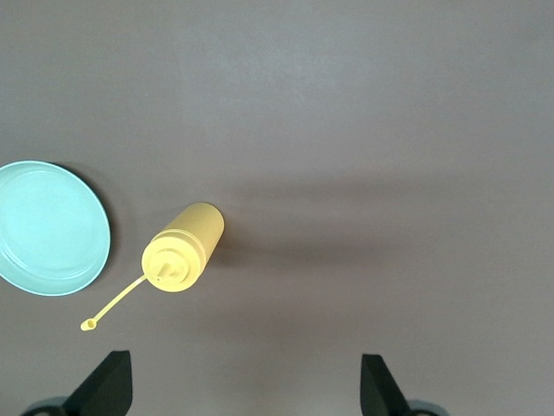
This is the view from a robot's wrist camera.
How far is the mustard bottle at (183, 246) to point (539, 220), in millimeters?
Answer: 481 millimeters
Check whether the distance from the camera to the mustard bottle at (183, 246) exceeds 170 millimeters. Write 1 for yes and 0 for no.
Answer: 1
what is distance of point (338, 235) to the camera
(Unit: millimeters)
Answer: 553 millimeters
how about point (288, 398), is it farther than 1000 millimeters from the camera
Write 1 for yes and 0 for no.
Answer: 0
